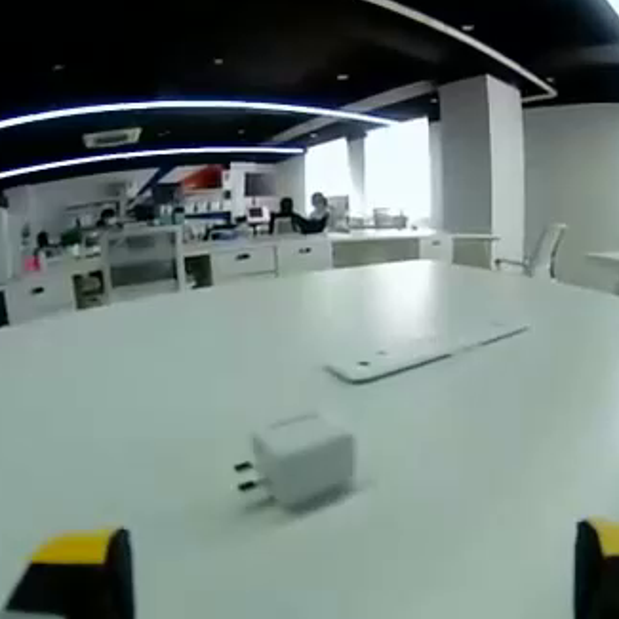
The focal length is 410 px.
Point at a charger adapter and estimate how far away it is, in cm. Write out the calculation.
Position in the image: (303, 458)
Endpoints: (260, 475), (355, 446)
Size in pixels = √((355 - 260)² + (475 - 446)²) = 99 px
Real size ≈ 5.1 cm
Distance from the camera = focal length × real size / size in pixels = 410 × 5.1 / 99 = 21.1 cm
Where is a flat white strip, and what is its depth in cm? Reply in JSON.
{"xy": [423, 349], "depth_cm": 43.0}
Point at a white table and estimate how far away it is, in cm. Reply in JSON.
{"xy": [490, 519], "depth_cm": 18.8}
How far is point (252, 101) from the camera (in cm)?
455.3
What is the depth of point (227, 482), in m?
0.222
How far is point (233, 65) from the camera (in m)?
3.519
